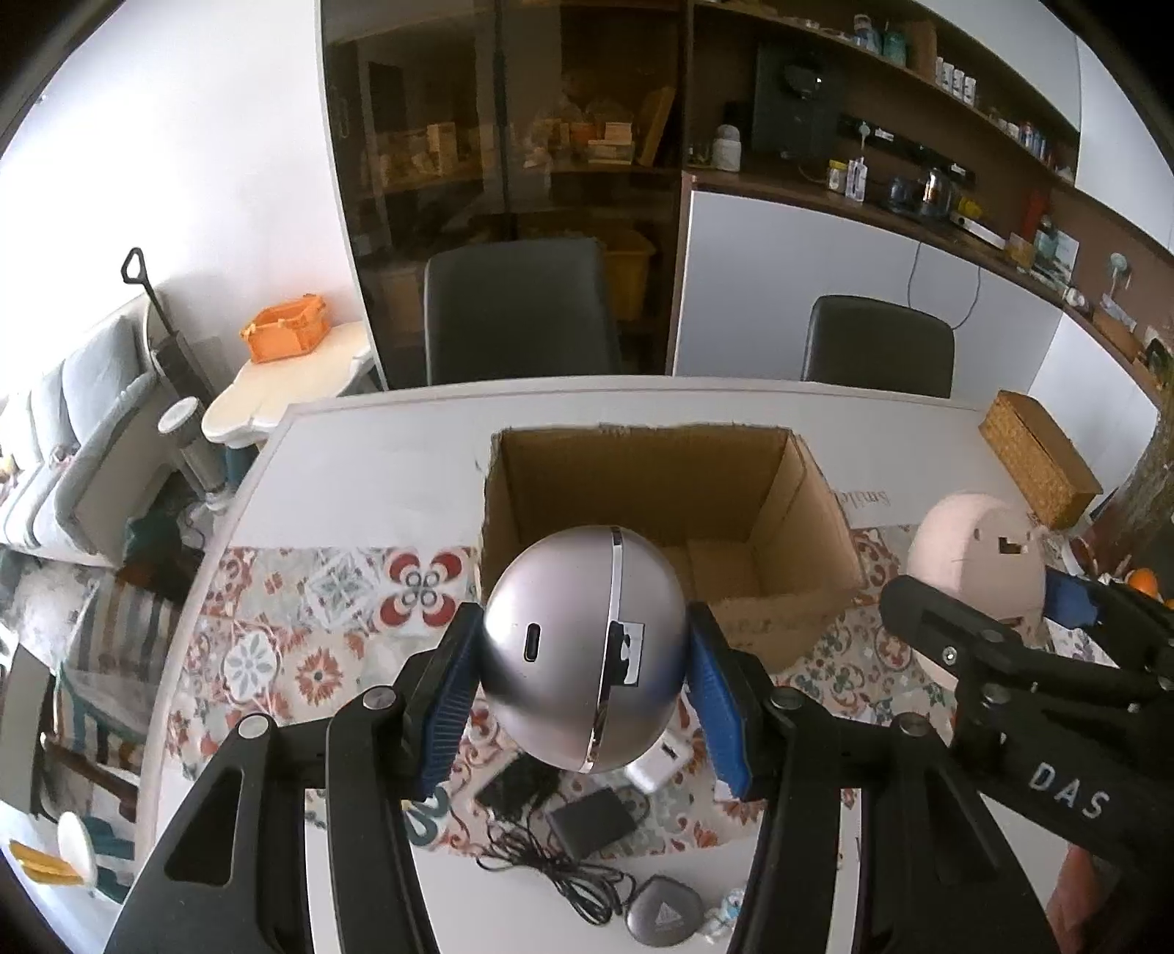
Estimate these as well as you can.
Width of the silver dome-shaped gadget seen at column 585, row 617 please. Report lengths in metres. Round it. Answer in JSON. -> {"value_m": 0.05}
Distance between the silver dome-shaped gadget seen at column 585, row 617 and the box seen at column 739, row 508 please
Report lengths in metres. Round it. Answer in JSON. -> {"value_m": 0.32}
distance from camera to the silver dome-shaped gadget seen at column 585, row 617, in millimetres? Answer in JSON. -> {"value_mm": 95}
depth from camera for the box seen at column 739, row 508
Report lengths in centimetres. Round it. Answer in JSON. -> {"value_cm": 39}
